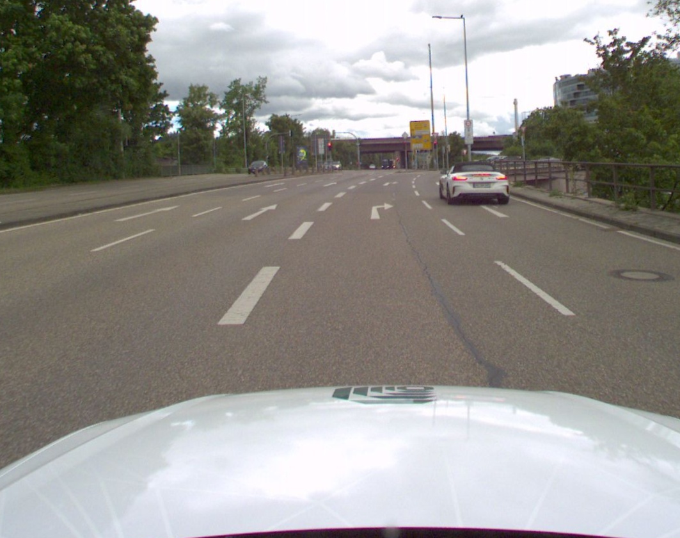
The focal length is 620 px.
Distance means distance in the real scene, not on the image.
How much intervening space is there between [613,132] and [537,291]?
53.1 feet

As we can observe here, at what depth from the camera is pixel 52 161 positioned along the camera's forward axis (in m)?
36.6

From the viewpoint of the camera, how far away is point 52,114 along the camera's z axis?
3686cm

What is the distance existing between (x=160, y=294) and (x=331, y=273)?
2131mm

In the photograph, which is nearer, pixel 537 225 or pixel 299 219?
pixel 537 225

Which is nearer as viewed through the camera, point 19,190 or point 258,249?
point 258,249

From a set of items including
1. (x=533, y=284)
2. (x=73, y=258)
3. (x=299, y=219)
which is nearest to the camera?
(x=533, y=284)

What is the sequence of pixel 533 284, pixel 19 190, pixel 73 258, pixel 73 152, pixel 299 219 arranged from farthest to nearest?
1. pixel 73 152
2. pixel 19 190
3. pixel 299 219
4. pixel 73 258
5. pixel 533 284

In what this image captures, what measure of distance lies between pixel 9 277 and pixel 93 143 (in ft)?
119

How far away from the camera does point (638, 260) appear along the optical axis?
8.56 metres

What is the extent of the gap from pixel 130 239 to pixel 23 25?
83.3 ft

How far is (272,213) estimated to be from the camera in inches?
663

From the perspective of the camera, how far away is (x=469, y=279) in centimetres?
755

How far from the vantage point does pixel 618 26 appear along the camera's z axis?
64.4 ft

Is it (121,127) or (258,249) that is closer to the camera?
(258,249)

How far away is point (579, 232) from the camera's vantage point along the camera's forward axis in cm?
1172

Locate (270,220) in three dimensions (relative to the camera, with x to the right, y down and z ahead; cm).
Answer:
(-168, -121, 1531)

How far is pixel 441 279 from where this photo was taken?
7.63m

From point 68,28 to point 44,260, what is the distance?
82.1ft

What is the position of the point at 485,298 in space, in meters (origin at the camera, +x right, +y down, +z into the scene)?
(1.57, 0.29, 6.75)

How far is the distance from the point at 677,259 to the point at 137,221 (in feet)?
38.6

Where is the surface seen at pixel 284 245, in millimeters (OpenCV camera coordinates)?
(-917, -419, 10742)

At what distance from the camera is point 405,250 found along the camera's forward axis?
32.7ft
